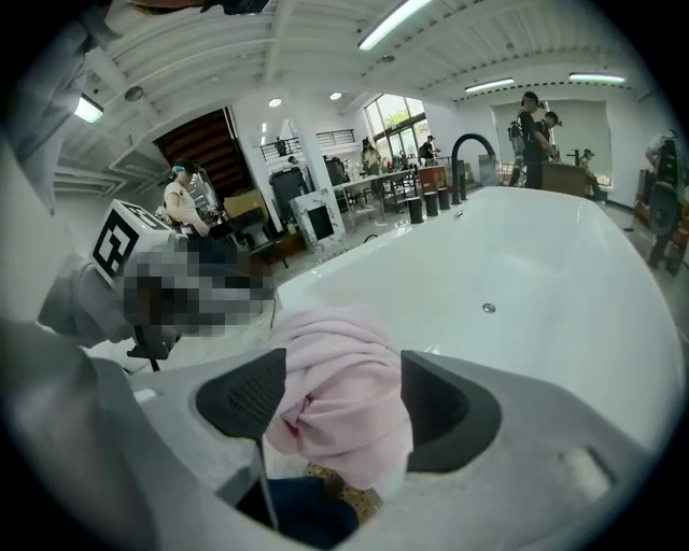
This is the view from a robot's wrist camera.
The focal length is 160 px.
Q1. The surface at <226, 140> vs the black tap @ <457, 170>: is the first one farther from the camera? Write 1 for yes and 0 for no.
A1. 1

